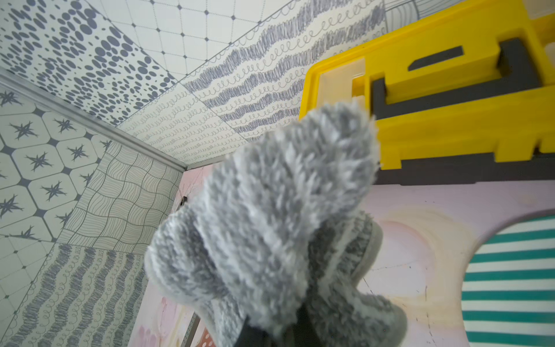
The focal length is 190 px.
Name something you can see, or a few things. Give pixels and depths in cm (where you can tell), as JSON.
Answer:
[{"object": "yellow toolbox", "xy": [451, 90], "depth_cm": 19.5}, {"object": "fluffy cloth", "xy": [270, 225]}]

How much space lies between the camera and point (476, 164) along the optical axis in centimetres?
21.1

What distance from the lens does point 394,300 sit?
28.9cm

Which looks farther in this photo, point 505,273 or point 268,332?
point 505,273

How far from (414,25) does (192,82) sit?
420 millimetres

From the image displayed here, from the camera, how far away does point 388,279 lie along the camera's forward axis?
30.3 centimetres

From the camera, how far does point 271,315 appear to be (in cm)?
6.1

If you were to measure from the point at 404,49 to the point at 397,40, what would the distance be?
0.070 ft

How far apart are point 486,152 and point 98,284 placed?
902 millimetres

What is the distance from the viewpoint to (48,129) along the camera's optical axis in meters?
0.544

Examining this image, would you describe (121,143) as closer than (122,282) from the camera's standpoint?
No

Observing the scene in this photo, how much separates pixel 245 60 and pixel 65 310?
2.495ft

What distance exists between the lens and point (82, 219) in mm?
575

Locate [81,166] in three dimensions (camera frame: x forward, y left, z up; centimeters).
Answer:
(59.1, 59.1, 0.9)

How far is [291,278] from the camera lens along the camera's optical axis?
6.4 centimetres

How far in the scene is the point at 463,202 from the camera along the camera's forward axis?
0.292 metres

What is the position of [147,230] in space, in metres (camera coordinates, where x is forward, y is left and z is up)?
(0.714, 0.468, -0.206)

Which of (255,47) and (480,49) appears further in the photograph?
(255,47)
